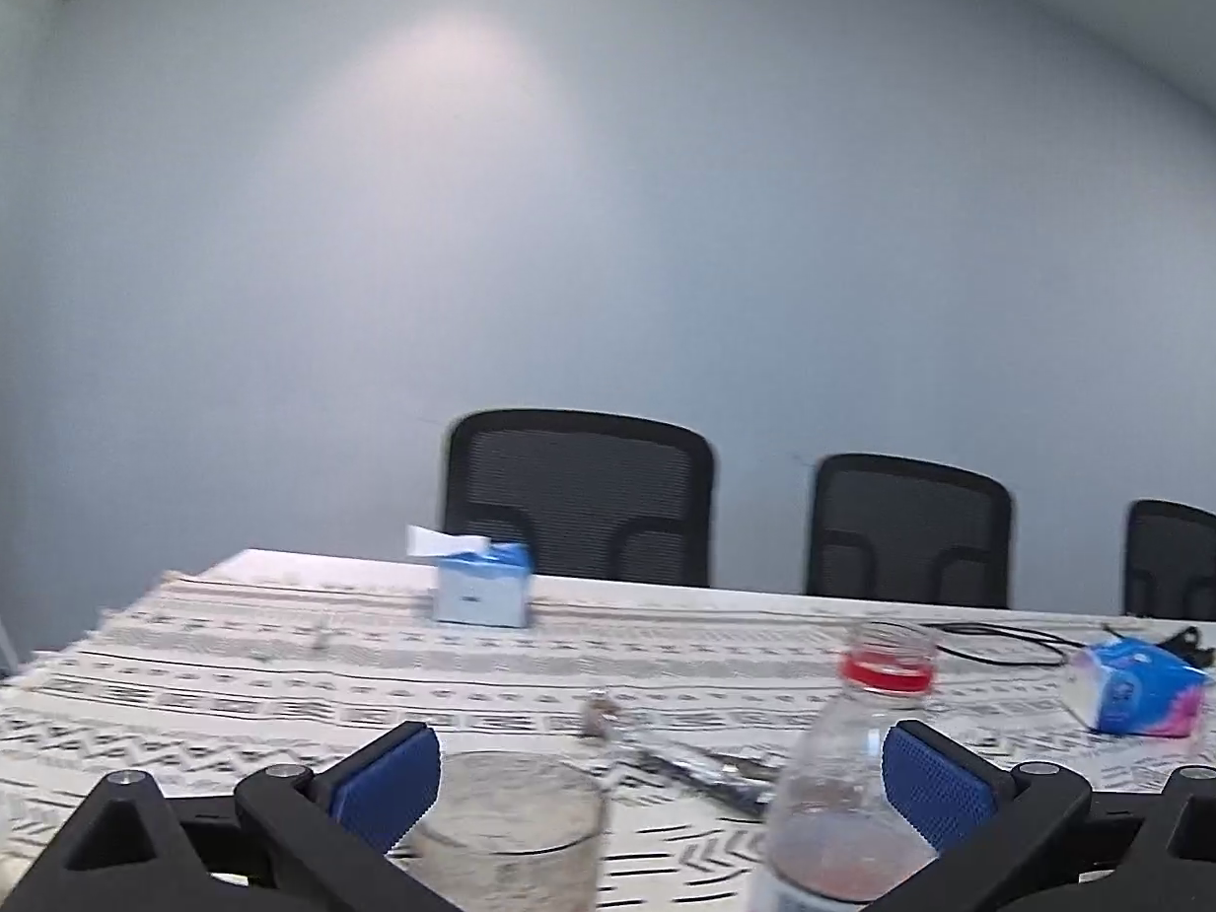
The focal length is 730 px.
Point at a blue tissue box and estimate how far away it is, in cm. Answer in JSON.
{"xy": [486, 587], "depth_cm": 75.9}
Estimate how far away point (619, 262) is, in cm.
169.3
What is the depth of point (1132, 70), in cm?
178.9
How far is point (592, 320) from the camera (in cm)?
170.8
